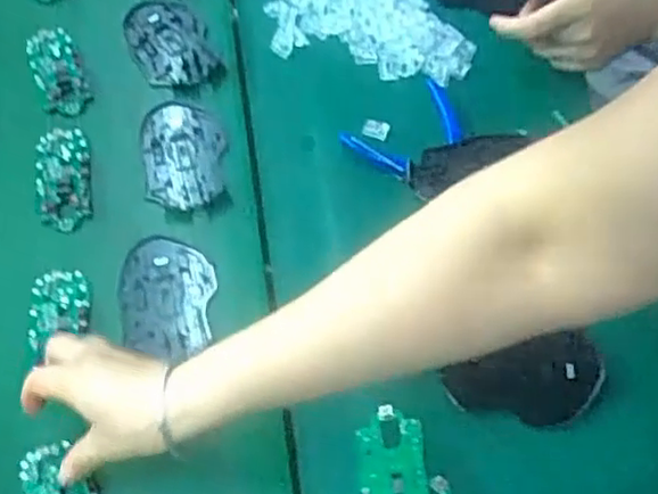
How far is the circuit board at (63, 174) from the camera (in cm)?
63.3
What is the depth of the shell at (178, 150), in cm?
63.7
